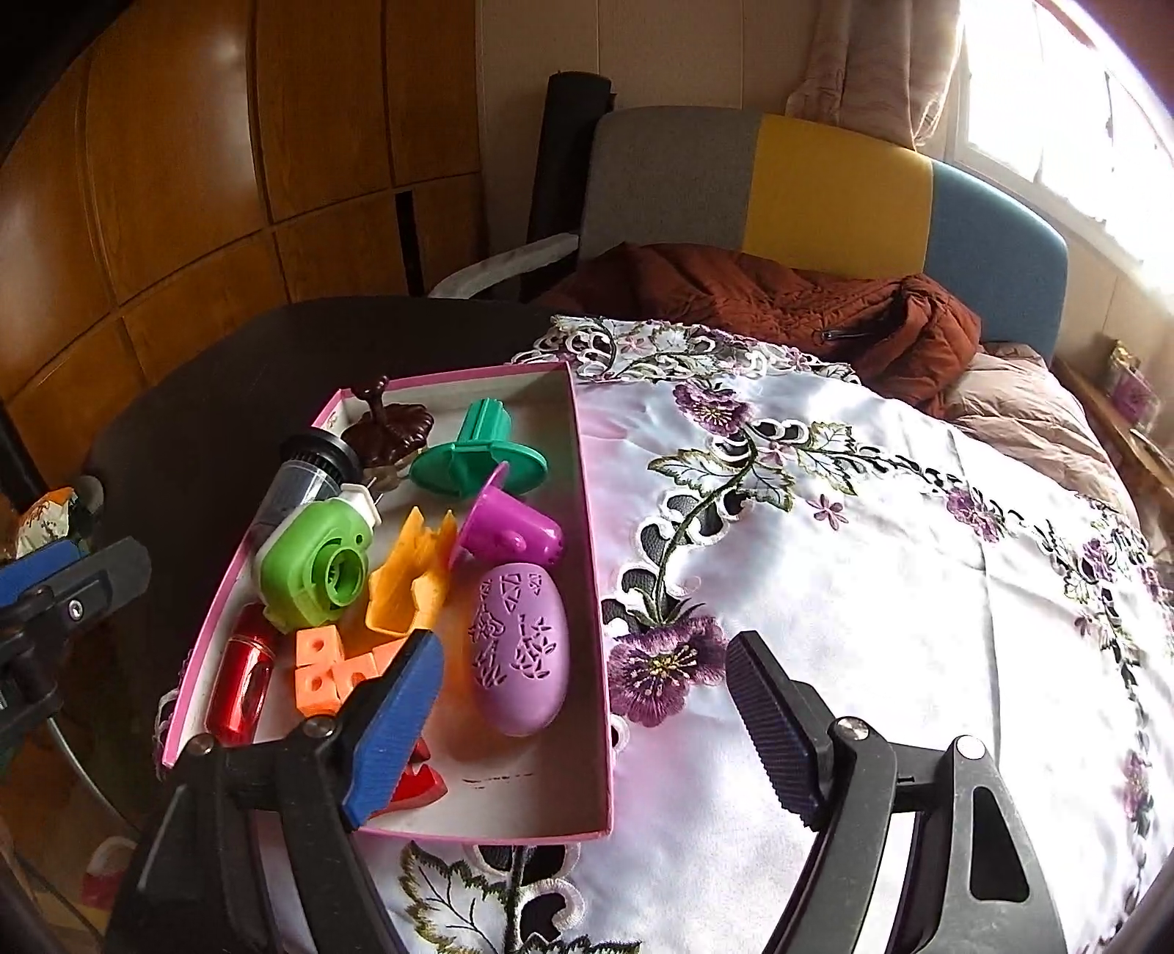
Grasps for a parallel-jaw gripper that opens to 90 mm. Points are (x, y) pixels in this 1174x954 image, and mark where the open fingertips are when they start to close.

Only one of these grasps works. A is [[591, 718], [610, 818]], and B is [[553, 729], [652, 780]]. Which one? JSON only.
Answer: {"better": "B", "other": "too_narrow"}

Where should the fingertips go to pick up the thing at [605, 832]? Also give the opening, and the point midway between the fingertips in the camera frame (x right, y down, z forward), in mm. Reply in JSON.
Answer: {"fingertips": [[553, 739], [648, 793]], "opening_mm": 40, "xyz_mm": [6, 91, 144]}

